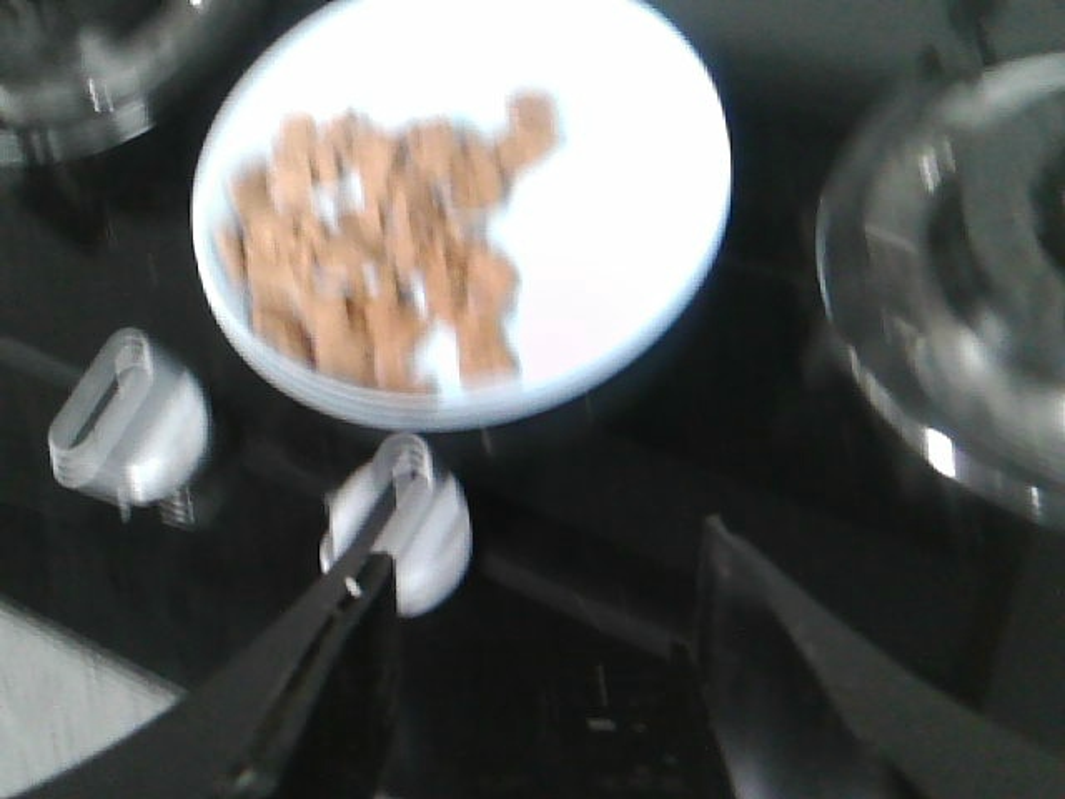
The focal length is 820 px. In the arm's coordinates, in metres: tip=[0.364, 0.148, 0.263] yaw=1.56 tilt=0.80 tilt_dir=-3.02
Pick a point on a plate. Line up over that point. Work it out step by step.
Plate: at (608, 228)
Where the gripper would land: (611, 685)
Gap right in the picture ≈ 0.007 m
Gap up in the picture ≈ 0.150 m
Picture right, in the arm's axes = (cos(yaw), sin(yaw)) = (cos(1.56), sin(1.56)) = (0.011, 1.000)
Picture up, in the arm's axes = (-sin(yaw), cos(yaw)) = (-1.000, 0.011)
Move = gap right × picture right + gap up × picture up = 0.007 × (0.011, 1.000) + 0.150 × (-1.000, 0.011) = (-0.150, 0.009) m
Target = tip + move = (0.364, 0.148) + (-0.150, 0.009) = (0.214, 0.157) m
Distance to move = √((-0.150)² + 0.009²) = 0.150 m
Lined up before moving (within 0.02 m)? 0.150 ≥ 0.02, so no
